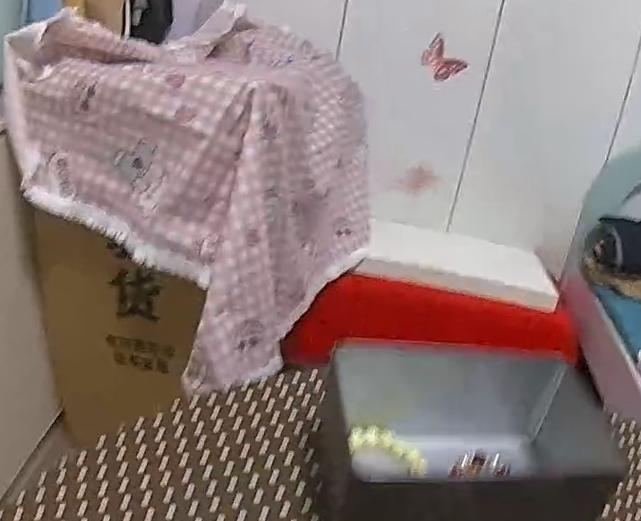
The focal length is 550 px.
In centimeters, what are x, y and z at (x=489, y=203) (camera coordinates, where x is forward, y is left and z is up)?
(158.1, -48.9, 18.2)

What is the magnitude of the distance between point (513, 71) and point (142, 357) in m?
1.20

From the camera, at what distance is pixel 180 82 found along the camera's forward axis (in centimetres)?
81.7

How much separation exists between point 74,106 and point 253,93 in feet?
1.00

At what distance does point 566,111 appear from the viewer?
1.43 meters

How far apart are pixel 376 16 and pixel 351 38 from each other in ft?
0.31

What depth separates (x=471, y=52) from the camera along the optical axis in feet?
4.66

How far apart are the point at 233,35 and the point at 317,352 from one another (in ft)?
2.84

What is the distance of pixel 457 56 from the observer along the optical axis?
1433 millimetres

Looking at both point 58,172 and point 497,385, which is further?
point 58,172

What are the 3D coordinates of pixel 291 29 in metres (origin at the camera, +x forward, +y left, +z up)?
(1.455, 0.078, 0.651)

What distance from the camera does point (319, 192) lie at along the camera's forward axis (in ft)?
3.69

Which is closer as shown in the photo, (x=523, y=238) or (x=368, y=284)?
(x=368, y=284)

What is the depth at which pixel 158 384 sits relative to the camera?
1.07 m

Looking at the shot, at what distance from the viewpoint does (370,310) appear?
1365 mm

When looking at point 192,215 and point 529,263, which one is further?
point 529,263

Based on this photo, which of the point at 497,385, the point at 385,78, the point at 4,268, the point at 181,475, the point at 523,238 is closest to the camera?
the point at 181,475

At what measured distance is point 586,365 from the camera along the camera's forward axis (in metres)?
1.36

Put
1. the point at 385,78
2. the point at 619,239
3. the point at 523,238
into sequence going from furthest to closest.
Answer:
the point at 523,238
the point at 385,78
the point at 619,239

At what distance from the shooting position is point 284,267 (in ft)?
3.33

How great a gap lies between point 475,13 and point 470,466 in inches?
54.36

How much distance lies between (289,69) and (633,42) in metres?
0.99

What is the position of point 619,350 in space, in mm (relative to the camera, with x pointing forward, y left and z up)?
(1125, -683, -171)
